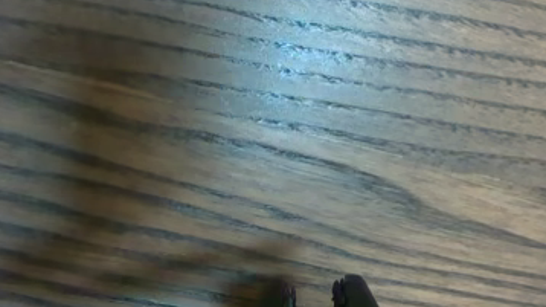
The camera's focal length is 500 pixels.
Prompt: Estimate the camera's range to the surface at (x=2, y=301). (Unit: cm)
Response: Approx. 11.0 cm.

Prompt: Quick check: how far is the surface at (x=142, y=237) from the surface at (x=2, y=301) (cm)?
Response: Approx. 3.1 cm.

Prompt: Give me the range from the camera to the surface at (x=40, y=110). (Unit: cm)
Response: Approx. 10.7 cm.

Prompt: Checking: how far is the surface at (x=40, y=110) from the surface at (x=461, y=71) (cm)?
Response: Approx. 9.9 cm.

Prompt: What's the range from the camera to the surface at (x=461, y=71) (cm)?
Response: Approx. 12.3 cm.

